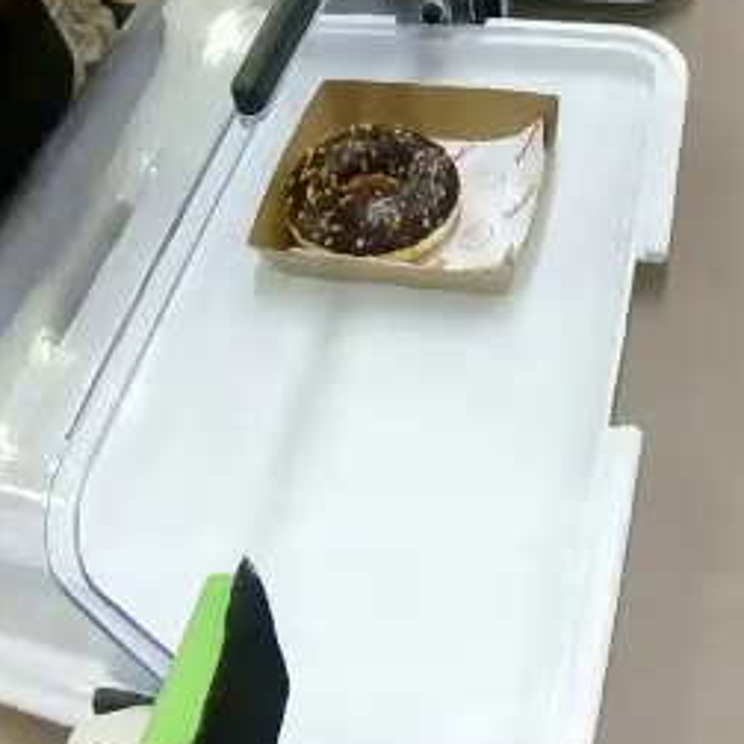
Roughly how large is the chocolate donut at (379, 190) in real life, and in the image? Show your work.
Real span ≈ 9.1 cm
Edge pixels: (287, 191), (459, 191)
Span in the image = 459 - 287 = 172 px
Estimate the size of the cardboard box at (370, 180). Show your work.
Real span ≈ 14.6 cm
Edge pixels: (275, 172), (546, 196)
Span in the image = sqrt((546 - 275)^2 + (196 - 172)^2) = 272 px
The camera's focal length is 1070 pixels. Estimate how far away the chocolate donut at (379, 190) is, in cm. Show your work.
Depth = focal length * real span / span in the image = 1070 * 9.1 / 172 = 56.6 cm
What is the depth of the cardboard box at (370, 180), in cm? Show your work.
Depth = focal length * real span / span in the image = 1070 * 14.6 / 272 = 57.4 cm
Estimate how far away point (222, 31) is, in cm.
39.0
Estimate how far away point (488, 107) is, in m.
0.599
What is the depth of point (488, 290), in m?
0.526
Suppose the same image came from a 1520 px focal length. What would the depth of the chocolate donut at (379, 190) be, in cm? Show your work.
Depth = focal length * real span / span in the image = 1520 * 9.1 / 172 = 80.4 cm
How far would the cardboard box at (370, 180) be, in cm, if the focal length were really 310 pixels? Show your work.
Depth = focal length * real span / span in the image = 310 * 14.6 / 272 = 16.6 cm
